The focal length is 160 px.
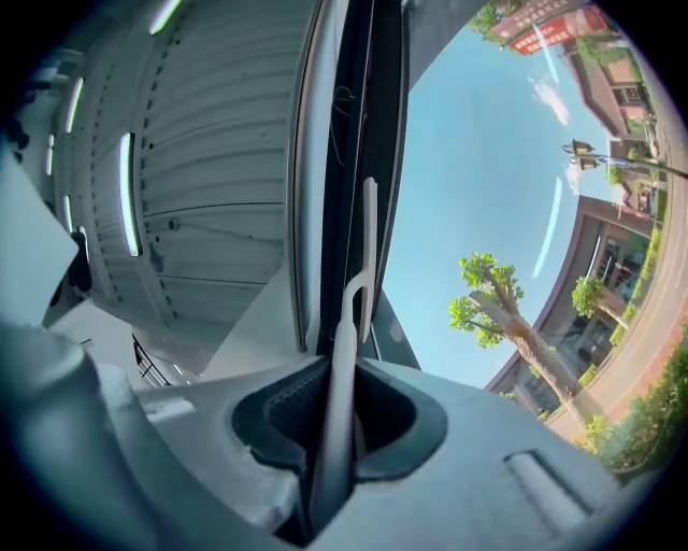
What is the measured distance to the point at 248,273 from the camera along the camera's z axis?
1306 mm

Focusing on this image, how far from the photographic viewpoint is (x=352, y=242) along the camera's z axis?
22.4cm

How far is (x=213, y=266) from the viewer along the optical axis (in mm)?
1256

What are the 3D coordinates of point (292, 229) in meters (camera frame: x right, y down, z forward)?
(-0.071, -0.064, 0.205)

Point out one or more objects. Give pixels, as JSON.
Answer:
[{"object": "squeegee", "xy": [368, 249]}]

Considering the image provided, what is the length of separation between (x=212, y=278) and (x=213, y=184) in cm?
84.9

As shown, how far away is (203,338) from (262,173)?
2.02 m

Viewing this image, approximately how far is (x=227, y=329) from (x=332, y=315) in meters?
1.91

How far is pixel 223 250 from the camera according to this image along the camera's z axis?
3.941ft

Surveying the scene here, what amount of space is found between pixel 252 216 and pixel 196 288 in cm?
105.4

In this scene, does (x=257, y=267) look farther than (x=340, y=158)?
Yes

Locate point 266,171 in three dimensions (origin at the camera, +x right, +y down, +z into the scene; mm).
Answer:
(-584, -768, 983)

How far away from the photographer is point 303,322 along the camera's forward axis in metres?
0.28

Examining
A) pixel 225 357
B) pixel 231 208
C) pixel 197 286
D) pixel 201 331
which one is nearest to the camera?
pixel 225 357

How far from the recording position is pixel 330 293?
269 mm

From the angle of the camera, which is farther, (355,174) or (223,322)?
(223,322)

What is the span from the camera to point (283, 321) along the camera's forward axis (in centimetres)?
41.7

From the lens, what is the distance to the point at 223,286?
4.414 ft
